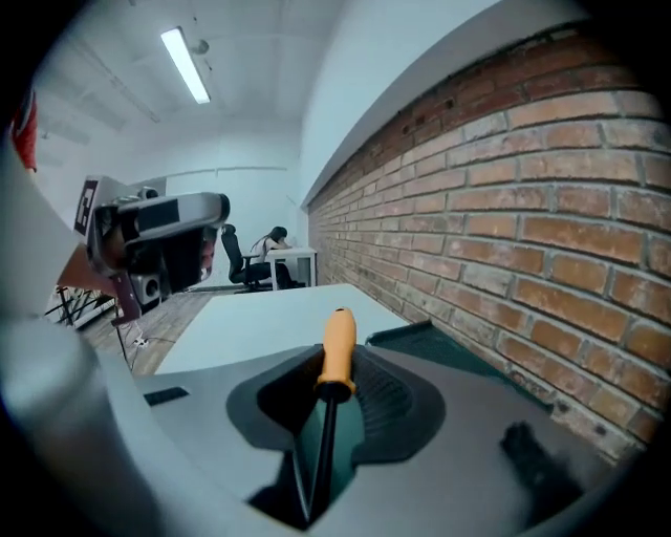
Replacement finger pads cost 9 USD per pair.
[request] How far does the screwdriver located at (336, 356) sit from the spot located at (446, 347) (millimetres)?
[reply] 221 millimetres.
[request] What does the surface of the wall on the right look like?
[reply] It's exposed brick in reddish-orange tones with pale mortar lines.
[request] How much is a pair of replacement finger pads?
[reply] A pair of replacement finger pads costs 9 USD.
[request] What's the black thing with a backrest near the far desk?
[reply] an office chair
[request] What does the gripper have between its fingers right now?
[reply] a screwdriver with an orange handle
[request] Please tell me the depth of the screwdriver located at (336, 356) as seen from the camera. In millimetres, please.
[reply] 101 millimetres.
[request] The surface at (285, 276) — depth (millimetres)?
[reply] 2005 millimetres.
